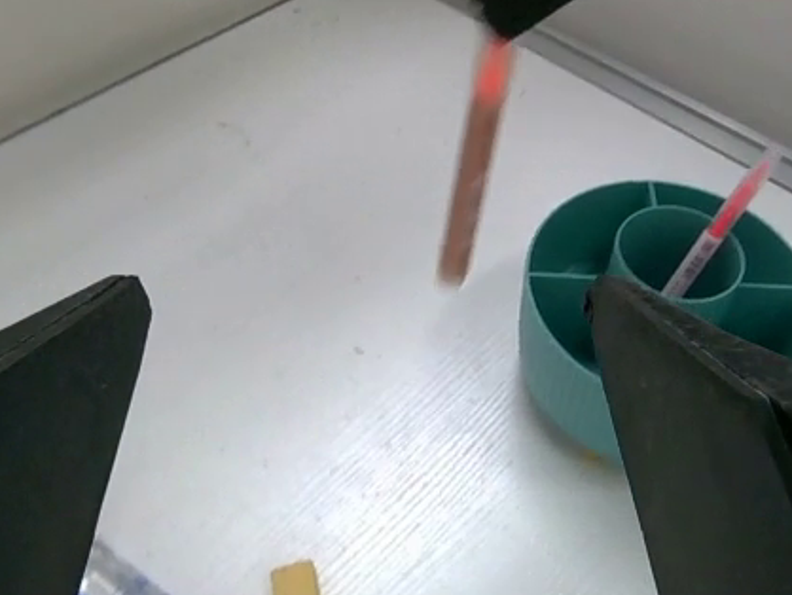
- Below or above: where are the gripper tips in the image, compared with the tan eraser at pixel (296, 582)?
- In the image, the gripper tips are above the tan eraser at pixel (296, 582).
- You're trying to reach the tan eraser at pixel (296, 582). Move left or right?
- Left!
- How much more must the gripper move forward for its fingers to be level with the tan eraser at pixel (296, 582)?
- 7 millimeters in the pointing direction.
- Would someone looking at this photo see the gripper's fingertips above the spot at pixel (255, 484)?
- Yes.
